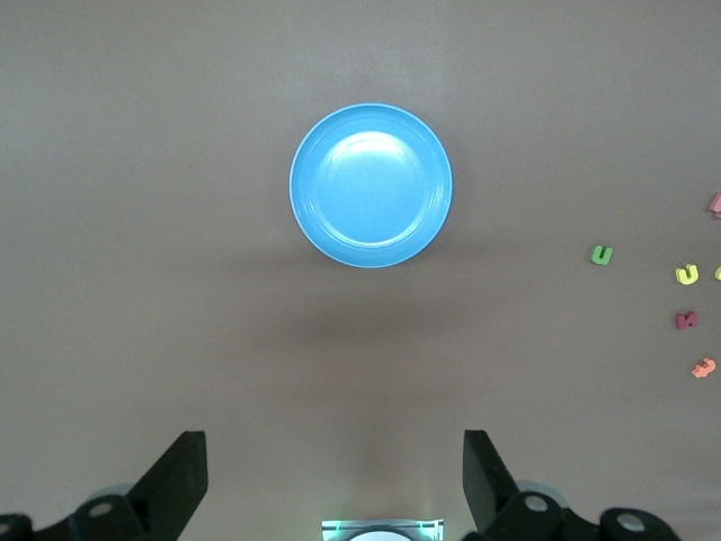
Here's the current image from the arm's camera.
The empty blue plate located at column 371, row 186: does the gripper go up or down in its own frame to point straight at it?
up
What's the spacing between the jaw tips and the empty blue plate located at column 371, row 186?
around 417 millimeters
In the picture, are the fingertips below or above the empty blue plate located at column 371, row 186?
below
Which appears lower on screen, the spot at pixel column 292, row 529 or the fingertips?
the spot at pixel column 292, row 529
